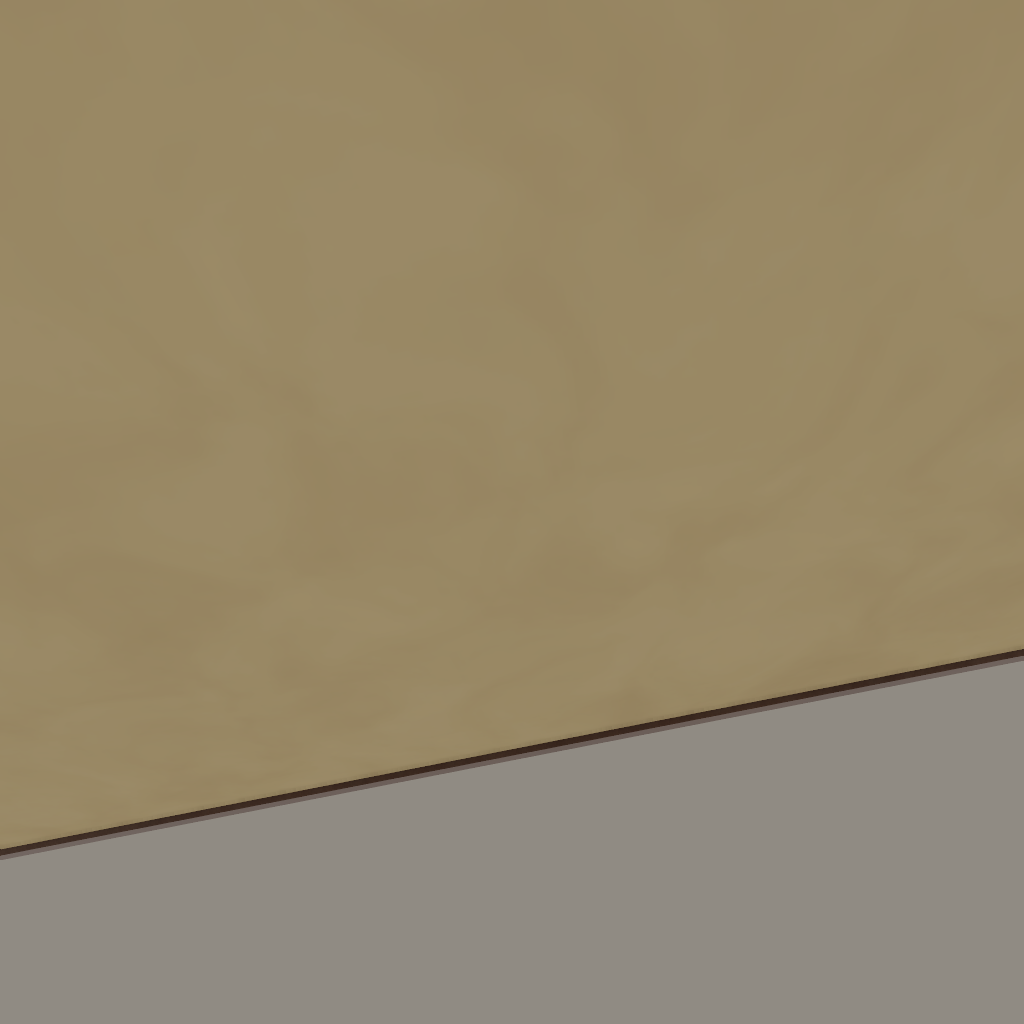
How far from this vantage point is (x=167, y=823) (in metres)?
2.008

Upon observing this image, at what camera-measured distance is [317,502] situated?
1.050 m

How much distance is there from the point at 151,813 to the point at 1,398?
1660 millimetres

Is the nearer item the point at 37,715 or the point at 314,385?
the point at 314,385

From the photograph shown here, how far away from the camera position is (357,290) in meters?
0.783

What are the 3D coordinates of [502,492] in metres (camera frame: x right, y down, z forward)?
(-0.017, -0.034, 1.089)

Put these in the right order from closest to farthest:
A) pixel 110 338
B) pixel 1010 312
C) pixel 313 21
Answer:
pixel 313 21 → pixel 110 338 → pixel 1010 312

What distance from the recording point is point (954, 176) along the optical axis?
0.771 metres

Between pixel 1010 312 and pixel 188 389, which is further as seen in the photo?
pixel 1010 312

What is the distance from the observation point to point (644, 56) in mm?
637

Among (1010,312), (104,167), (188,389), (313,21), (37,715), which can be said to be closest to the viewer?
(313,21)

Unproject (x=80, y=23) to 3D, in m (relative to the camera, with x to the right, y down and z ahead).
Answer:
(-0.389, -0.440, 0.563)

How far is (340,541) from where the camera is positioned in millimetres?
1130

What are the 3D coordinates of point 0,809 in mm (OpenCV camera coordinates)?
(-1482, 862, 1812)

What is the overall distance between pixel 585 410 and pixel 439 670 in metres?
0.831

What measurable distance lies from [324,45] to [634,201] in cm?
36.4

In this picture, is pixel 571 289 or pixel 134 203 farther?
pixel 571 289

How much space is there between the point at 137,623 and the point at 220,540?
0.323 metres

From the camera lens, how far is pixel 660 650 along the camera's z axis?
1598 millimetres

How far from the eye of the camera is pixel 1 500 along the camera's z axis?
0.961 m

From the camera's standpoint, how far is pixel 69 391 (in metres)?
0.837

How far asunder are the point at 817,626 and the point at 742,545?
0.491m

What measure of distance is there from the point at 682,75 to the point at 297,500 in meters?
0.792
